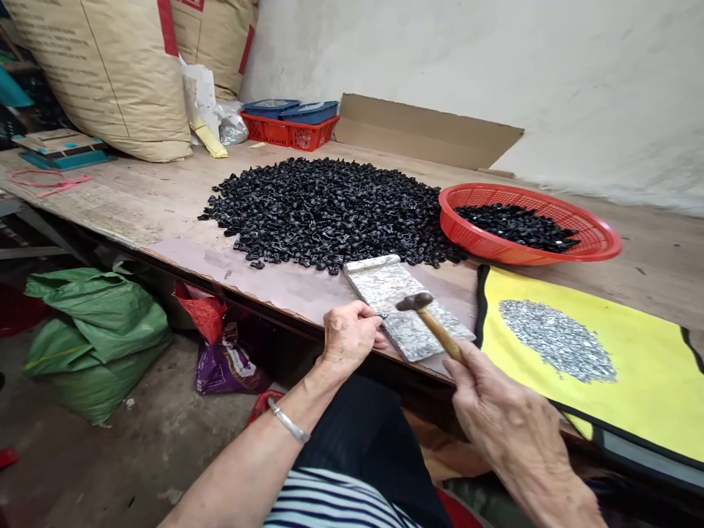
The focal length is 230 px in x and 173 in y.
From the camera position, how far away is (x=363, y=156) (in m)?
0.876

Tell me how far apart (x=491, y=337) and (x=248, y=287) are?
1.238 ft

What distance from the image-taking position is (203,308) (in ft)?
1.473

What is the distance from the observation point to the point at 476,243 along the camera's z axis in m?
0.487

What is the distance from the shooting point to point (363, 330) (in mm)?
279

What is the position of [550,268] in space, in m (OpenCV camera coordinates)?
(0.397, 0.011, 0.592)

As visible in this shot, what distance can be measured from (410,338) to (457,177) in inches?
32.15

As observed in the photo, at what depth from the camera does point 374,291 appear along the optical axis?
1.297 ft

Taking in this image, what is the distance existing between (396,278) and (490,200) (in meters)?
0.399

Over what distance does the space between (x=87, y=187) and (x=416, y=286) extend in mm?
821

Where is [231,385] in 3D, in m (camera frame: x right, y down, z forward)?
(-0.386, 0.522, 0.681)

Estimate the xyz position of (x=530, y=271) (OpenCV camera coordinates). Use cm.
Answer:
(34.8, 2.2, 56.8)

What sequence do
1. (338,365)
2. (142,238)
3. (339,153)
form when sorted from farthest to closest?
(339,153) → (142,238) → (338,365)

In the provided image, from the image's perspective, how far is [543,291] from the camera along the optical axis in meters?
0.504

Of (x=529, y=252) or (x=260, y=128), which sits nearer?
(x=529, y=252)

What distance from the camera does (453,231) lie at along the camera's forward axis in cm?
51.4

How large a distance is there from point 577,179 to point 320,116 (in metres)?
0.872

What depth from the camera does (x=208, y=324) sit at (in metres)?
0.471

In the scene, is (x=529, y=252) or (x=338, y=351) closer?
(x=338, y=351)

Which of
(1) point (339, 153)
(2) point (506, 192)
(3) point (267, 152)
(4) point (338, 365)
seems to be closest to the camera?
(4) point (338, 365)

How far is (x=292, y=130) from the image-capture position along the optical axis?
2.562ft

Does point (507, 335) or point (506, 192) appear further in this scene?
point (506, 192)

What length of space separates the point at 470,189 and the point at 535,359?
46.5cm
